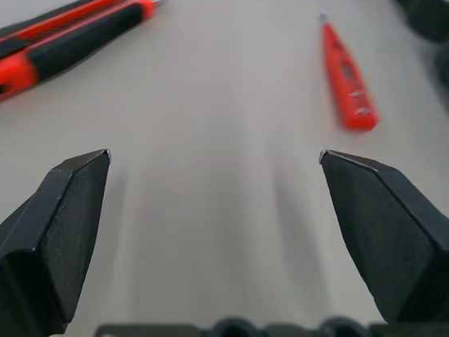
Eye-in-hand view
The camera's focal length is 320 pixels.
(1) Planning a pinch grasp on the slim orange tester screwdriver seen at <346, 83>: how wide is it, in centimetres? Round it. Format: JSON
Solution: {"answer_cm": 2}
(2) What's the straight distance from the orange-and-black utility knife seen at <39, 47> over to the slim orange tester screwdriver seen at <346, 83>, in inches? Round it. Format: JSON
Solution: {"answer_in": 6}
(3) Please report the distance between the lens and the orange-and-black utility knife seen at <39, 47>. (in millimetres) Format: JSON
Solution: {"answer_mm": 158}
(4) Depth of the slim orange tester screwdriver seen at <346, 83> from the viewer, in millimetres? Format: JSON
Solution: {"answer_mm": 177}
